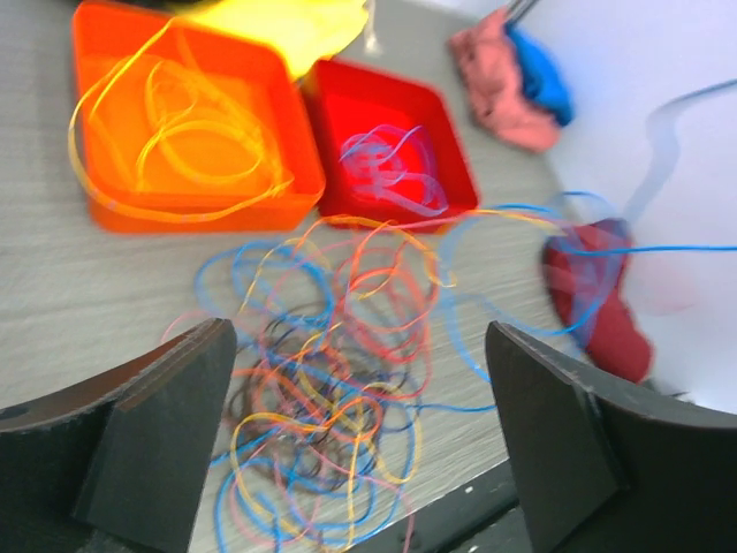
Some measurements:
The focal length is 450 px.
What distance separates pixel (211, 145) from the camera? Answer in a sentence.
I'd say 0.428 metres.
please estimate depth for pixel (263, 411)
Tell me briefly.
Roughly 0.352 metres.
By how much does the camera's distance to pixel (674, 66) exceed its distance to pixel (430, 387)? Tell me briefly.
0.204 metres behind.
